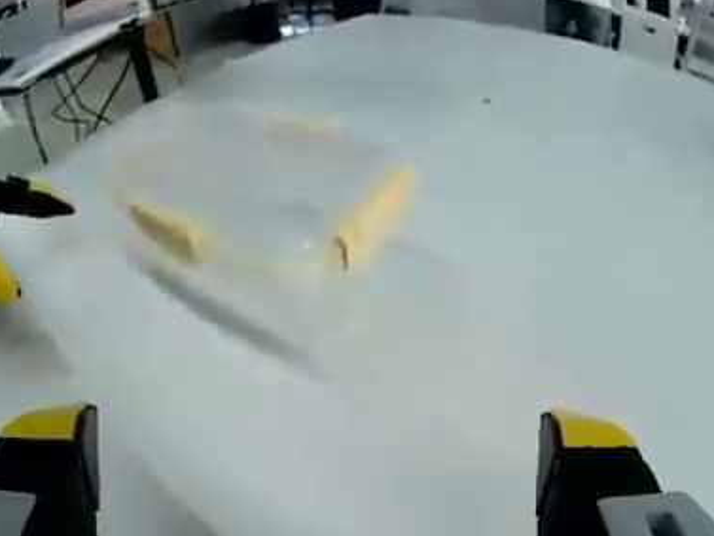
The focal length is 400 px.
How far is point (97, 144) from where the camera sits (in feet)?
1.516

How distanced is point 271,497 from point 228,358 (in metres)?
0.084

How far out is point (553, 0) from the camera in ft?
5.791

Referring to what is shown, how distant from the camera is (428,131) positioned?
0.397m

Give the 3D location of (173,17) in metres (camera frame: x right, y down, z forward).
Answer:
(-2.165, -3.034, 3.802)

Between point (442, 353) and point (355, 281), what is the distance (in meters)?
0.073

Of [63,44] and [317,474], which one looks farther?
[63,44]

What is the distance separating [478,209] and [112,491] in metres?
0.300

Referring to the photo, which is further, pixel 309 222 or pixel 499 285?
pixel 309 222

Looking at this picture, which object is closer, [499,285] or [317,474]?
[317,474]

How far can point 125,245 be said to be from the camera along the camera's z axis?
0.289 metres

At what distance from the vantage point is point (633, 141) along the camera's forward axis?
0.375m

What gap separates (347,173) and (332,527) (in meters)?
0.277

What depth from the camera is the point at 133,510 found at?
144 millimetres

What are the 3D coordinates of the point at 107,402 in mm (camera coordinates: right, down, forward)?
(-138, 80, 186)

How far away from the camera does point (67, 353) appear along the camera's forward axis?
8.24 inches

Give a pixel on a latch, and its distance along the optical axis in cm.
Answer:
(370, 216), 17.4 cm

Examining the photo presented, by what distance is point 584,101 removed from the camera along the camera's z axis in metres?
0.459
